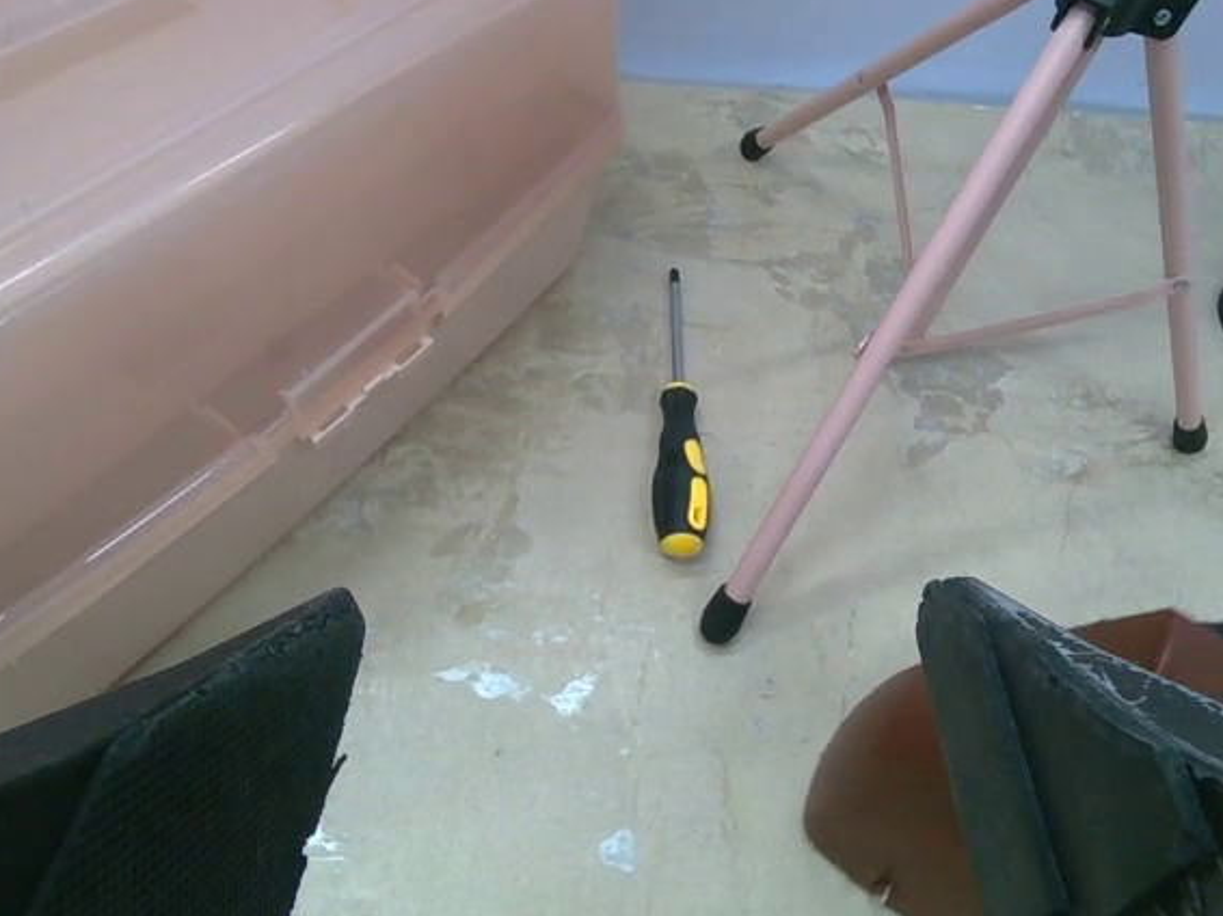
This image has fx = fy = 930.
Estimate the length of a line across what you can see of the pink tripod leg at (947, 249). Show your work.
Actual span ≈ 30.7 cm
Edge pixels: (708, 641), (1090, 16)
Span in the image = √((1090 - 708)² + (641 - 16)²) = 732 px
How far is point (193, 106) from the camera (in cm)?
29.3
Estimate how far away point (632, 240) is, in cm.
59.1
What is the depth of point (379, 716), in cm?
40.4
